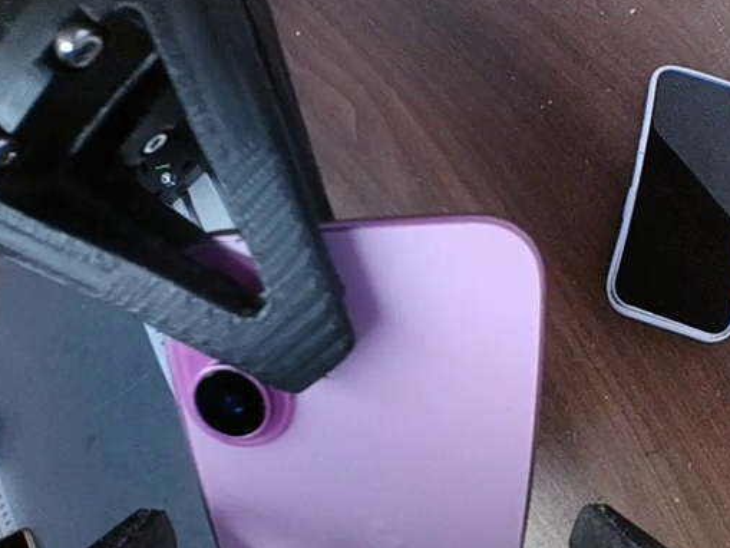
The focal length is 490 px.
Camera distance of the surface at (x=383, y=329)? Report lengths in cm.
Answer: 8.1 centimeters
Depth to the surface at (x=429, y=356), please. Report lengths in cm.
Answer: 8.1 centimeters
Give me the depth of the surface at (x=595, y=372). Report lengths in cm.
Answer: 23.5 centimeters
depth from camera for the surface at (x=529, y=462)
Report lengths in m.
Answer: 0.083 meters
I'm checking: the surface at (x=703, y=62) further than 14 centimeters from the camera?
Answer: yes
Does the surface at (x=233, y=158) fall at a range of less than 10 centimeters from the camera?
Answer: yes
